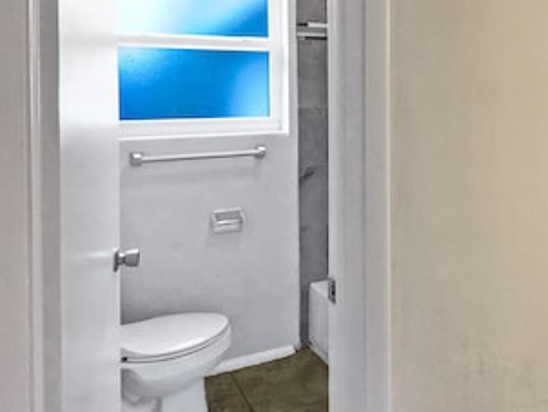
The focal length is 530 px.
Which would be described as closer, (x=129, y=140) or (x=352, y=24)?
(x=352, y=24)

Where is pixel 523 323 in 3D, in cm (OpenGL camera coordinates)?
(65, -30, -130)

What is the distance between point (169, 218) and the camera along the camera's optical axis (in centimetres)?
267

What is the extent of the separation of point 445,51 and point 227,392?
80.6 inches

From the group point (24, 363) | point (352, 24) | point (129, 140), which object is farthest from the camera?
point (129, 140)

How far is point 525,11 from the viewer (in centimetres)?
124

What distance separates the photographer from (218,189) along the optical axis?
2.74 metres

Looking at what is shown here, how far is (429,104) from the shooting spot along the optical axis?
1.15 meters

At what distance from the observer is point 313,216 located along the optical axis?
9.60ft

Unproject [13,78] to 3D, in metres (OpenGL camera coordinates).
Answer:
(-0.38, 0.19, -0.84)

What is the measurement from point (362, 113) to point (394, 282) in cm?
37

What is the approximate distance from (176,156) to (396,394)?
1762 millimetres

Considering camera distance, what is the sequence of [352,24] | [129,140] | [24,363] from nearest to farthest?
[24,363], [352,24], [129,140]

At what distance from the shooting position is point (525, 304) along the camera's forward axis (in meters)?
1.30

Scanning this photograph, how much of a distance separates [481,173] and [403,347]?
45 centimetres

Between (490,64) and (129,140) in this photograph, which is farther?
(129,140)

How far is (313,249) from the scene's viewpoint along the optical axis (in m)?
2.95

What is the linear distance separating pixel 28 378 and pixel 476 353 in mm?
956

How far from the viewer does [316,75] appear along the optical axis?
9.40 feet

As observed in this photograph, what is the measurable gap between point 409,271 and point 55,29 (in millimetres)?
831

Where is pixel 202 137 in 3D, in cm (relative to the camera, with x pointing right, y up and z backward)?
(-34, 34, -270)

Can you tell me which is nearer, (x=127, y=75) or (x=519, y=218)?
(x=519, y=218)

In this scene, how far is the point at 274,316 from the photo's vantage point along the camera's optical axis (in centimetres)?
293
